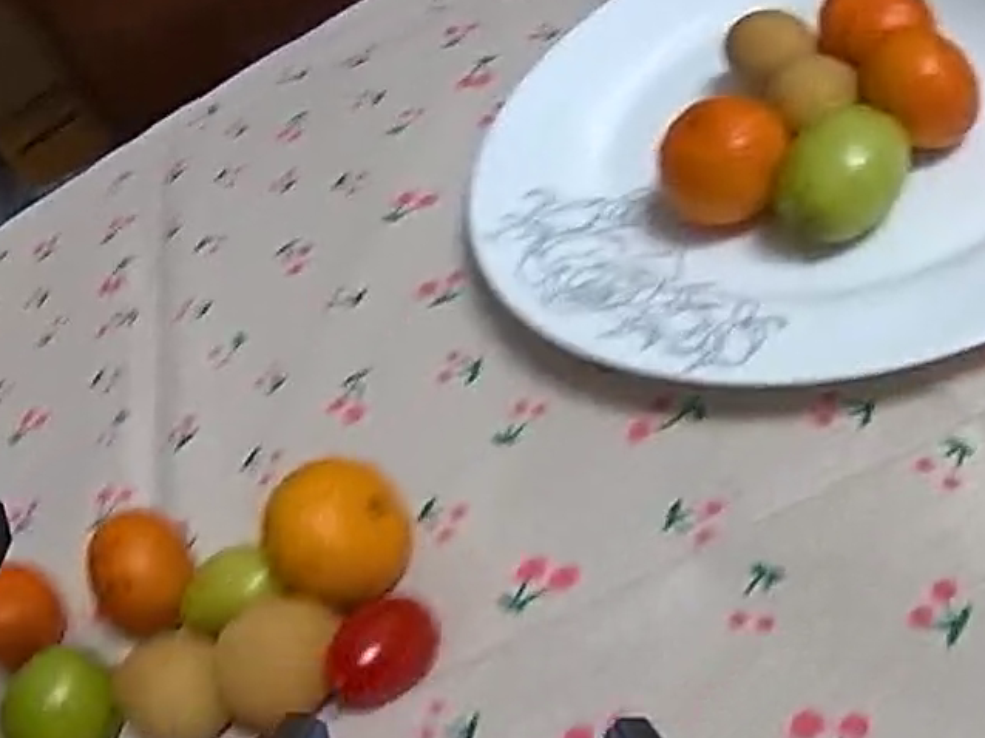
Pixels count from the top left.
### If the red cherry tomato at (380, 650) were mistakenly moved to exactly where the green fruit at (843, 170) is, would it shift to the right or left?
right

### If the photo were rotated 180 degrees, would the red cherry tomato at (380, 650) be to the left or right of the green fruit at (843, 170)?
right

